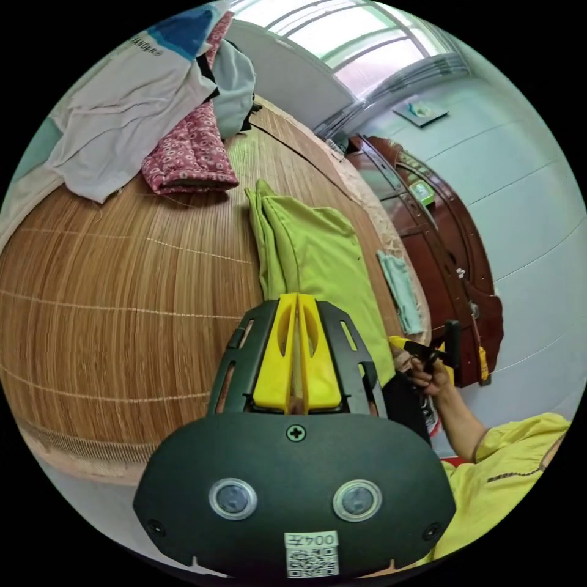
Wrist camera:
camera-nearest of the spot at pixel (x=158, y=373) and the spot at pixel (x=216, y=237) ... The spot at pixel (x=158, y=373).
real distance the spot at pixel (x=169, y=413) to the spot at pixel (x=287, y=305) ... 142 millimetres.
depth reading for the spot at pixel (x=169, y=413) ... 107 millimetres.
